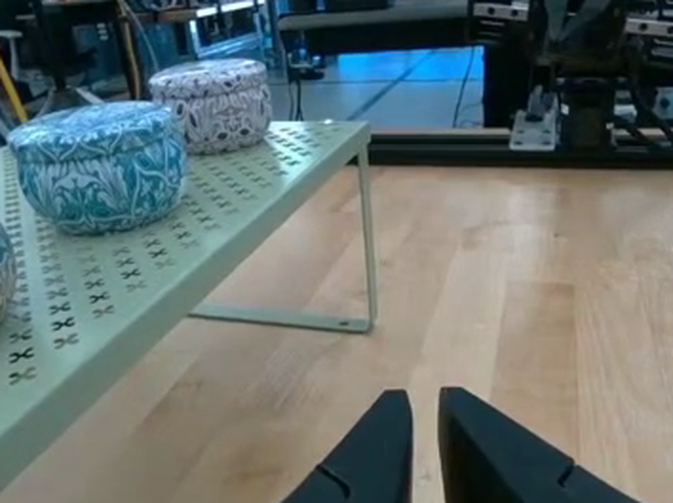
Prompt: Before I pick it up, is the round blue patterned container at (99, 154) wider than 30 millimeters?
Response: yes

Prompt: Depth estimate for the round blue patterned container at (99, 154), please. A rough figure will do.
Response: about 212 millimeters

